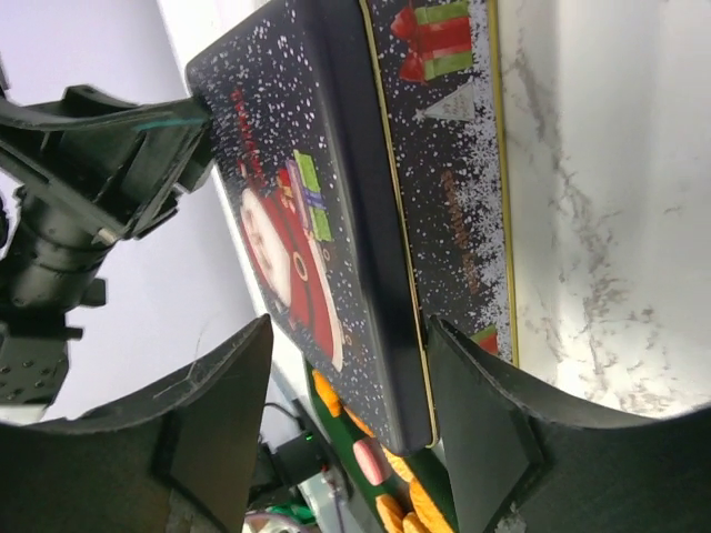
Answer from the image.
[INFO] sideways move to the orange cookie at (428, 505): 5.0 centimetres to the right
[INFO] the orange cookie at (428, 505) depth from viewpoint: 27.6 centimetres
